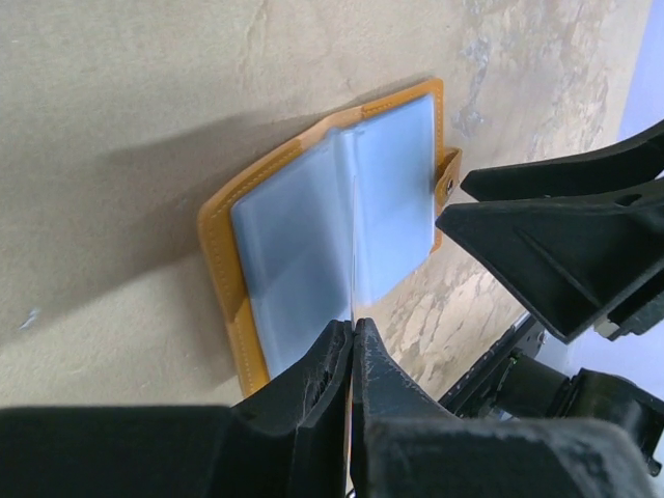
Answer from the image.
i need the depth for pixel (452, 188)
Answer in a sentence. I'd estimate 27.1 centimeters.
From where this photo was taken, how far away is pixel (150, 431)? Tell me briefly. Depth: 3.3 centimeters.
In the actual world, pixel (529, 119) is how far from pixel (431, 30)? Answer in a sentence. It's about 15.0 centimeters.
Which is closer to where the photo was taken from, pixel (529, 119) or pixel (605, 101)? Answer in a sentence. Pixel (529, 119) is nearer the lens.
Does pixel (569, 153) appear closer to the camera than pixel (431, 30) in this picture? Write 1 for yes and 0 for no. 0
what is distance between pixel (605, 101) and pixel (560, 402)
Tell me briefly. Estimated: 30.9 centimeters.
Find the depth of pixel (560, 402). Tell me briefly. Approximately 39.6 centimeters.
